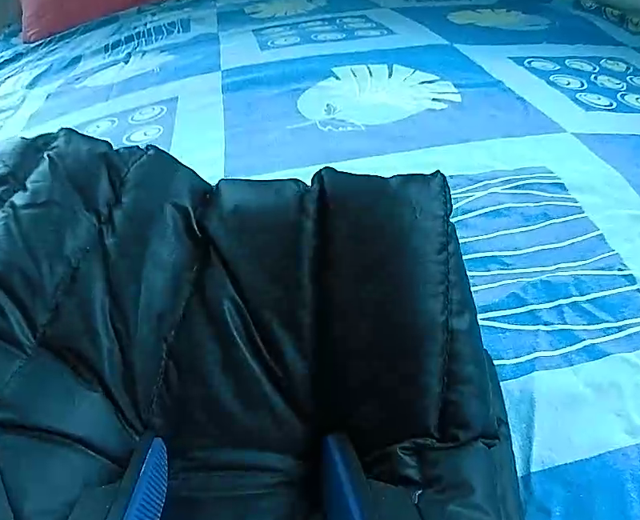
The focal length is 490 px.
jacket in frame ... YES.
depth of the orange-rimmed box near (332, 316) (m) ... Not found.
